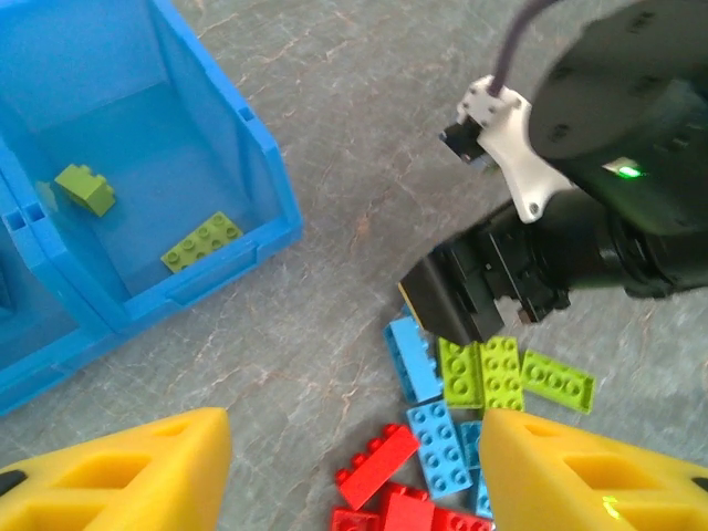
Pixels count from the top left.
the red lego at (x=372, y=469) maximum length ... 6.4 cm
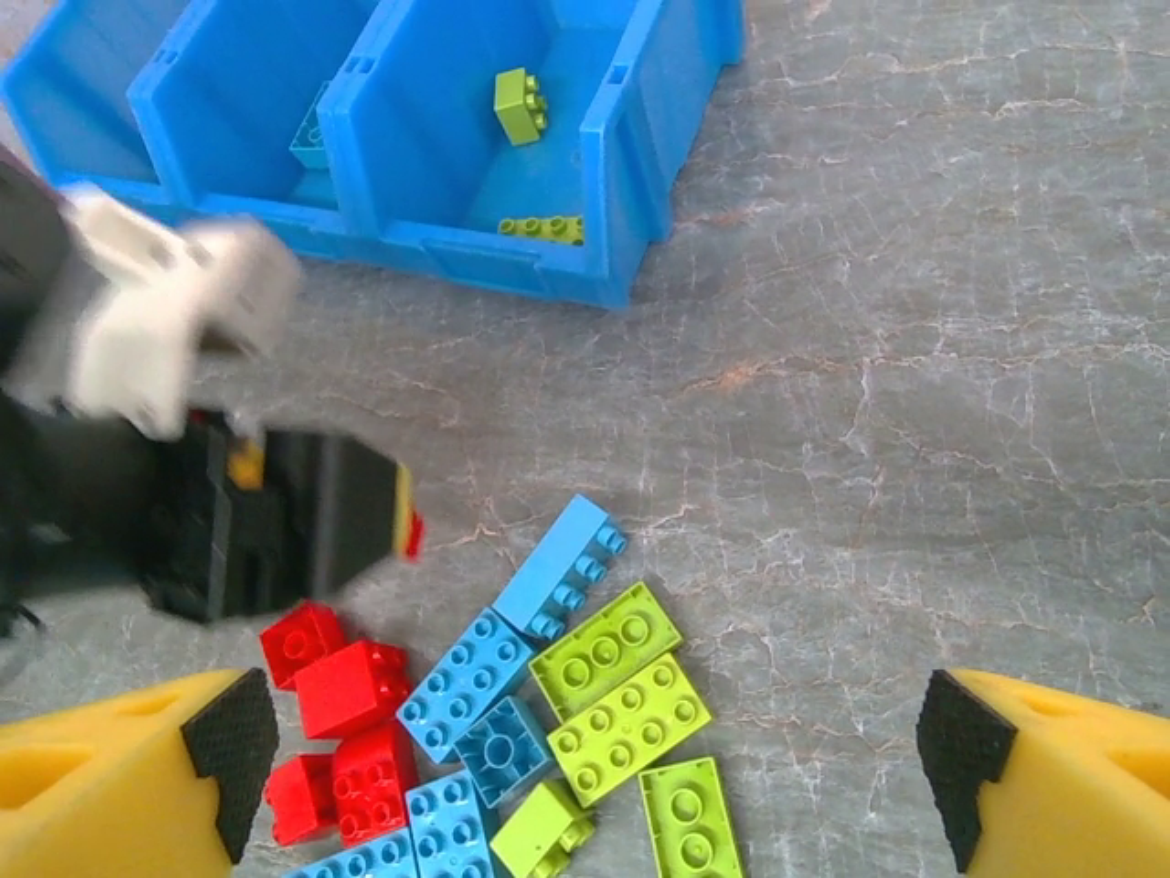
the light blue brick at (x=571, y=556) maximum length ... 6.3 cm
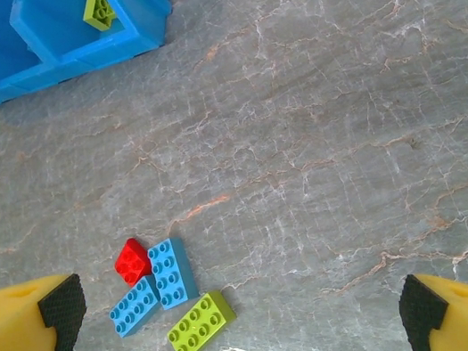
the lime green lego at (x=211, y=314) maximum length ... 6.7 cm
